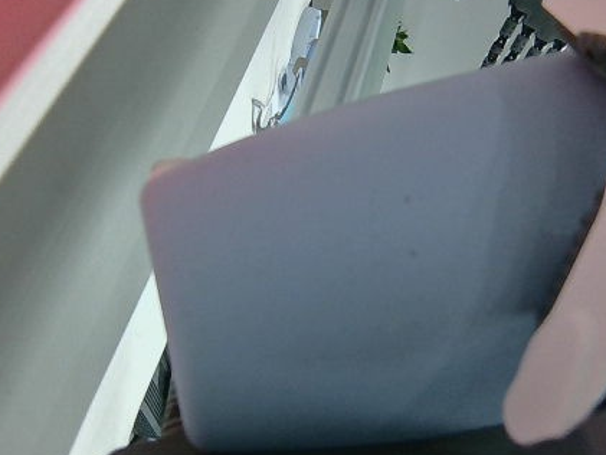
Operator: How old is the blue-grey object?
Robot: I can't tell its age from the photo.
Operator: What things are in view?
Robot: A large blue-grey flat object with rounded corners, pale gripper fingers, a long grey panel or ledge, a bit of green leaf and some dark ridged parts are in view.
Operator: the depth at the surface at [387, 218]? [centimeters] No need to be exact. Say it as you would aloud.
Robot: eleven centimetres
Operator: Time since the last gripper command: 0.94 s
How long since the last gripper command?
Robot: It has been 0.94 s since the last gripper command.
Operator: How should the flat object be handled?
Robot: Grip it gently but firmly by its opposite edges and keep it clear of the nearby panel.
Operator: Pick the nearer of the surface at [58, 386] and the surface at [439, 182].
Robot: the surface at [439, 182]
